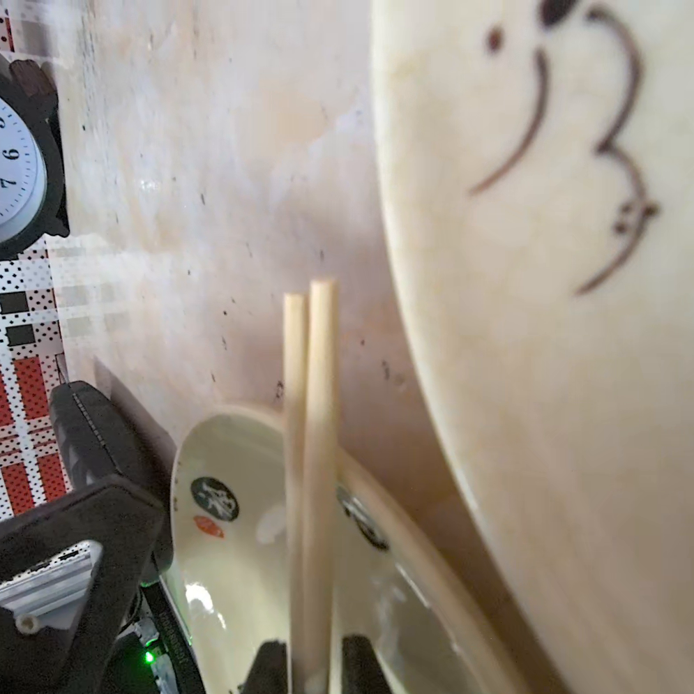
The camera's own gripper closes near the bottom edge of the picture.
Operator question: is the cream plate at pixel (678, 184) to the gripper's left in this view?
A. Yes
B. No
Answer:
B. No
